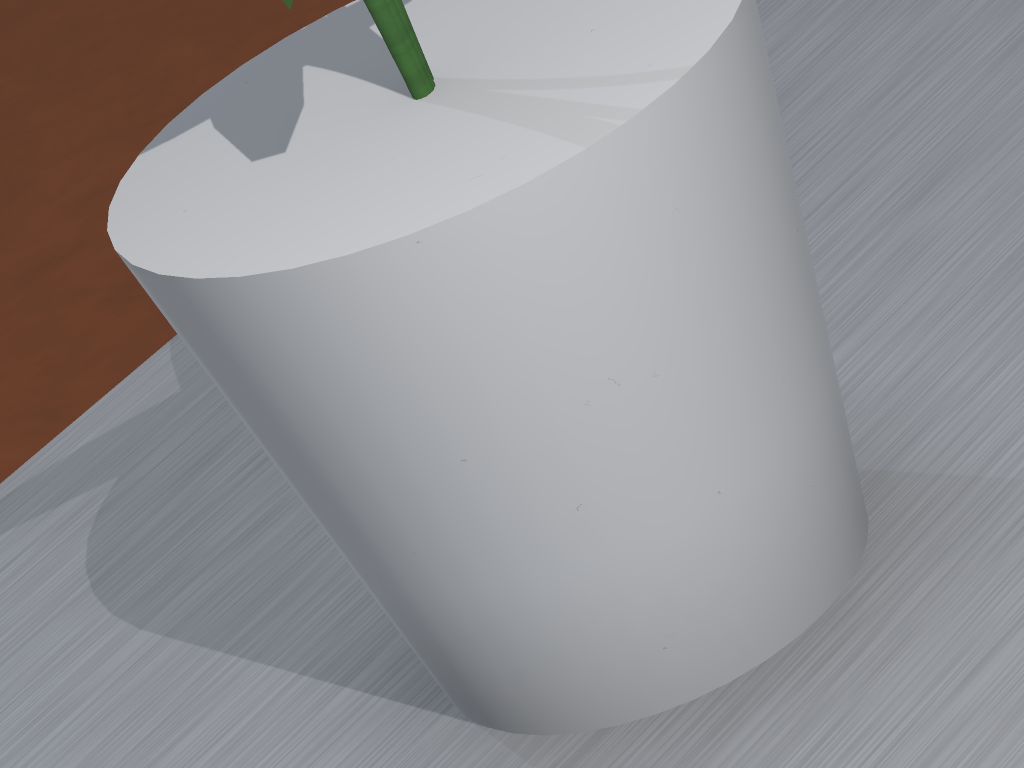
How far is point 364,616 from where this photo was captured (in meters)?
0.870

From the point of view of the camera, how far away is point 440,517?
0.761 metres

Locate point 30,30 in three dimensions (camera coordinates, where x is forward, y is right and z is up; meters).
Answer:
(4.145, -0.494, 0.363)

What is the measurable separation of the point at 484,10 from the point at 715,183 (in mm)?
82

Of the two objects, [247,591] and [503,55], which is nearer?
[503,55]

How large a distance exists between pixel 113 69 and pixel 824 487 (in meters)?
3.191

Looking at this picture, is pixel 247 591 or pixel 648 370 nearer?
pixel 648 370

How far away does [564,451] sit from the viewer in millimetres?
749

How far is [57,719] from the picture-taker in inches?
34.88

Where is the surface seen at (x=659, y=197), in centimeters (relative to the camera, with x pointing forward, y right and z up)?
(73.4, 2.7, 3.4)

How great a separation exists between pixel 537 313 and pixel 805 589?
0.094 metres

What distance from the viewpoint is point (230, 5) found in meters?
3.959

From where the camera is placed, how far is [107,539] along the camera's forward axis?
3.139ft

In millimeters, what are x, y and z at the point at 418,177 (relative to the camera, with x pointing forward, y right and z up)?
(740, -17, 38)

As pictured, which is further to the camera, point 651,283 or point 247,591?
point 247,591

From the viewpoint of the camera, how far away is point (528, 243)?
0.724 metres

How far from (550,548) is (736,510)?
0.122 ft

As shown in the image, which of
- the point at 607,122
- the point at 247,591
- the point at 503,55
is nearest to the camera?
the point at 607,122

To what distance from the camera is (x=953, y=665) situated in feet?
2.488

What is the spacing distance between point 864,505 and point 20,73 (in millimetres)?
3285

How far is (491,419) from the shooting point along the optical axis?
2.439ft

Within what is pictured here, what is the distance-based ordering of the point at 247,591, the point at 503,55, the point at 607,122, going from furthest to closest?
the point at 247,591 → the point at 503,55 → the point at 607,122
